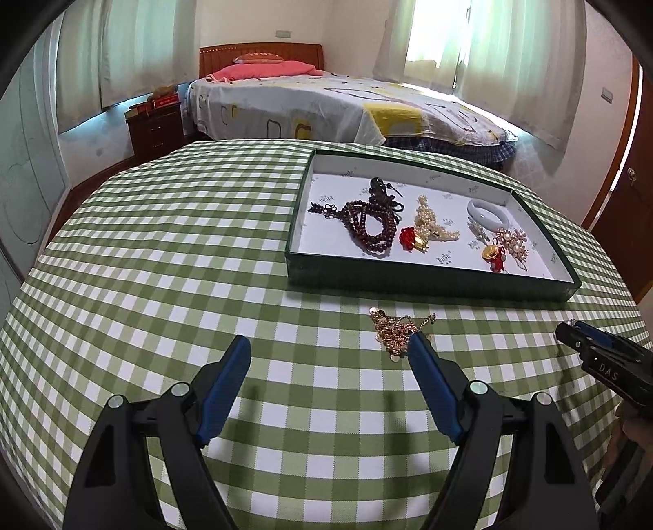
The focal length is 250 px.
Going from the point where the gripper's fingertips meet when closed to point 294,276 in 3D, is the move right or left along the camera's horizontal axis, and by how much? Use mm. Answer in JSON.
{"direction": "left", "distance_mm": 25}

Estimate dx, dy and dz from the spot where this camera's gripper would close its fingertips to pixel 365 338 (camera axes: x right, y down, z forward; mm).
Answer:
(25, 11, 38)

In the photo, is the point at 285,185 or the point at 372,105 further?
the point at 372,105

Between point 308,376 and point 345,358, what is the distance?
0.027 m

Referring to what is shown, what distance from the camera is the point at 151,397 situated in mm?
119

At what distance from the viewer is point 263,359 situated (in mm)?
152

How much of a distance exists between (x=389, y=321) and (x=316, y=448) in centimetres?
10.1

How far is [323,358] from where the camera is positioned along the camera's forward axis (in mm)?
157

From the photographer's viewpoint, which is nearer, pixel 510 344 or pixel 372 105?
pixel 510 344

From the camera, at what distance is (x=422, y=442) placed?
0.119 m

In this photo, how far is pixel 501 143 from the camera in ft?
3.528

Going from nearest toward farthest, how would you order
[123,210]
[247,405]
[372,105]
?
[247,405] < [123,210] < [372,105]

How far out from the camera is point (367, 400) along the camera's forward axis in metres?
0.138

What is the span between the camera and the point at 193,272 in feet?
0.641

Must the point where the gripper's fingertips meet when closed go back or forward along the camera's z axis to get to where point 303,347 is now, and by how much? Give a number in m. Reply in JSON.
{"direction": "forward", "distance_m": 0.030}

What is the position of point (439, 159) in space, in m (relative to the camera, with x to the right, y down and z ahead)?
(0.251, -0.261, 0.488)

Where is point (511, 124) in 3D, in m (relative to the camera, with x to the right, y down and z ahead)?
(1.238, -1.017, 1.128)

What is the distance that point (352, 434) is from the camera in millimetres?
123

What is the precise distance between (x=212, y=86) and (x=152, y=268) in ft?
5.429

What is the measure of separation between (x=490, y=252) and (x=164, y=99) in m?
2.235

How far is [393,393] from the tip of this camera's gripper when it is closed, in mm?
59

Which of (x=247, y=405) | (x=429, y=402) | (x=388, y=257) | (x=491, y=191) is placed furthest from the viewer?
(x=491, y=191)

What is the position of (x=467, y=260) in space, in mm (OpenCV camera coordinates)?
(144, -14, 233)

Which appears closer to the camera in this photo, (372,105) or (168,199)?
(168,199)

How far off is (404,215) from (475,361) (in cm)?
18.0

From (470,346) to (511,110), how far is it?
1.733 metres

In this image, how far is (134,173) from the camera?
34.1cm
